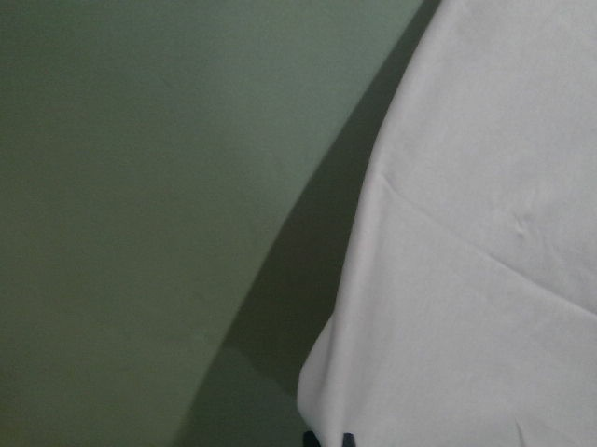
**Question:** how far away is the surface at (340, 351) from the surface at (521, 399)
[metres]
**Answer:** 0.101

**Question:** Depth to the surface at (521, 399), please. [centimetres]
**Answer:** 20.7

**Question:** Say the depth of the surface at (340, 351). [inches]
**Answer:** 6.8

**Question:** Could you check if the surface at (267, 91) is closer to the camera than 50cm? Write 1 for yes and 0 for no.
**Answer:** 1

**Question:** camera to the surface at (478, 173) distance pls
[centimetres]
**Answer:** 20.5

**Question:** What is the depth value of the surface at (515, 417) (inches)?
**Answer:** 8.1

